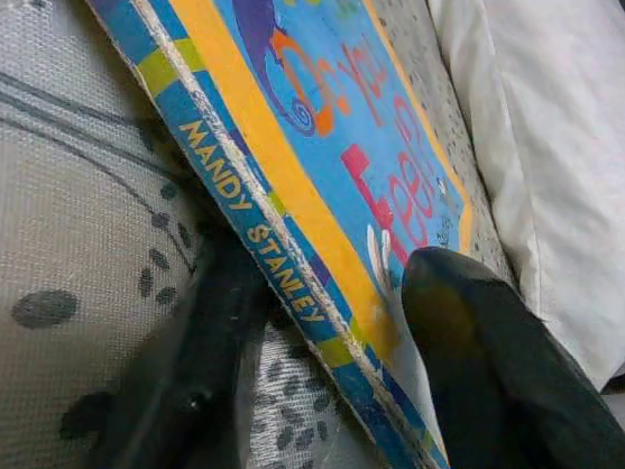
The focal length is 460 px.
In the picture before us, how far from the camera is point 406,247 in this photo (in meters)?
0.14

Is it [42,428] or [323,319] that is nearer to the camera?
[42,428]

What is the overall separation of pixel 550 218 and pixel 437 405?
306 millimetres

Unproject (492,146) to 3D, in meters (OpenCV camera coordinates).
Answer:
(0.138, -0.068, 0.351)

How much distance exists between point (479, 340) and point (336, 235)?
38 mm

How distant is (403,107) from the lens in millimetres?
196

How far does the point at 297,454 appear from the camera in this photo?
88mm

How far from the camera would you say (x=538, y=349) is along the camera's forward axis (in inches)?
2.51

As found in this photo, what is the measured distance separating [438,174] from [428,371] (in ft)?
0.48

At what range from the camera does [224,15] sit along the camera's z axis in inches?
3.45

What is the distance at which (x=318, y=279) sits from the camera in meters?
0.08

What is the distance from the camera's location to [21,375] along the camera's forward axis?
61 mm

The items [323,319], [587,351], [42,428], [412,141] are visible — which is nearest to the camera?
[42,428]

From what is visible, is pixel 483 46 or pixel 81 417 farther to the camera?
pixel 483 46

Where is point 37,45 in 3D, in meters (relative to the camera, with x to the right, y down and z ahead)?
(-0.042, -0.029, 0.068)

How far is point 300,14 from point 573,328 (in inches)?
12.75

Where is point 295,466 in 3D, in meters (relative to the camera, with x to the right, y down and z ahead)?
(-0.003, 0.044, 0.087)

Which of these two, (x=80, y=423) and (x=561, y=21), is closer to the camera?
(x=80, y=423)

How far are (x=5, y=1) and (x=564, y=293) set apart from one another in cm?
37.7

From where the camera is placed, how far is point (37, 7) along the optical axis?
2.72 inches

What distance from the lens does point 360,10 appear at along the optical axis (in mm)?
183

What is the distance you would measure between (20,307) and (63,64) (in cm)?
3.8

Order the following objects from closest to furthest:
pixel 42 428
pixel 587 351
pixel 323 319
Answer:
pixel 42 428 < pixel 323 319 < pixel 587 351
